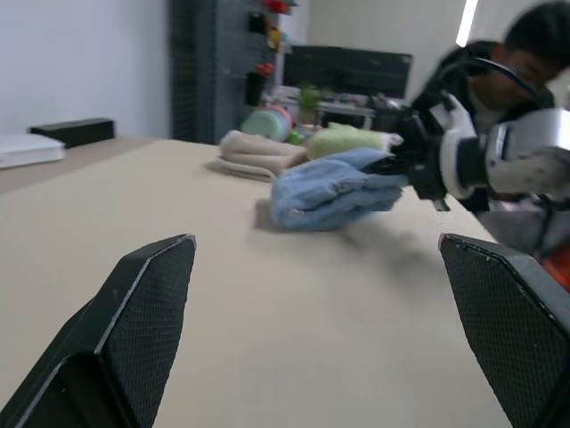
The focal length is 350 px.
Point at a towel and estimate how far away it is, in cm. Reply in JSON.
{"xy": [325, 193], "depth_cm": 36.5}
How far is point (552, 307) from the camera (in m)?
0.061
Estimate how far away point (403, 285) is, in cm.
29.8
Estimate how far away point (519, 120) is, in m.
0.293
